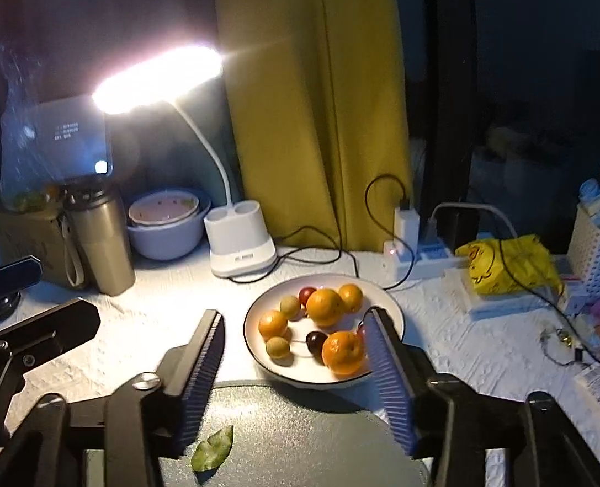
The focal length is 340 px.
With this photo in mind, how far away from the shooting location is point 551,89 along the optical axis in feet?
1.346

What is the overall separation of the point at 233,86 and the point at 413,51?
279 mm

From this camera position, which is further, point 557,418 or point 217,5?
point 217,5

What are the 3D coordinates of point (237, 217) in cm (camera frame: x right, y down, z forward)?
(-9.6, -3.9, 51.0)

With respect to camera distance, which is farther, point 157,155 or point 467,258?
point 157,155

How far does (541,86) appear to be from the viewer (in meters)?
0.412

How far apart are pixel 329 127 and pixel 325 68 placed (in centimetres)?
8.4

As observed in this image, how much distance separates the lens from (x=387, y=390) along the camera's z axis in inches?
3.60

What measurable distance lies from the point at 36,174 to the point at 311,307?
48.5 centimetres

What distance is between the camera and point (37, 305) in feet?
1.370

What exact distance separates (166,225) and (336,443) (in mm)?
376

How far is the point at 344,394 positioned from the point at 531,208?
49.6cm

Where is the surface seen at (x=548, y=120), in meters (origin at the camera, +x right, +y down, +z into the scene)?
(0.426, -0.204, 0.439)

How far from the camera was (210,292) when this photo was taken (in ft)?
1.551

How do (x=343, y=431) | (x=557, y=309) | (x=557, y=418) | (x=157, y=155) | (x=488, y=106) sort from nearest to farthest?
(x=557, y=418) < (x=343, y=431) < (x=557, y=309) < (x=488, y=106) < (x=157, y=155)

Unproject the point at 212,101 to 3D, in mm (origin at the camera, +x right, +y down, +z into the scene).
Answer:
(-132, -214, 473)

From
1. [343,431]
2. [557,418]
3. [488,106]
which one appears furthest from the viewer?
[488,106]

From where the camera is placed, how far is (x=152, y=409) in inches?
2.79

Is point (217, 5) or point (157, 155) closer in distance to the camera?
point (217, 5)

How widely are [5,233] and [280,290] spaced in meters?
0.510

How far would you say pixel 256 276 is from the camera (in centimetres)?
50.3

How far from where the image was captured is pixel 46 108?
46.3 cm

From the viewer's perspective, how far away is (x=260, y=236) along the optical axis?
21.14 inches
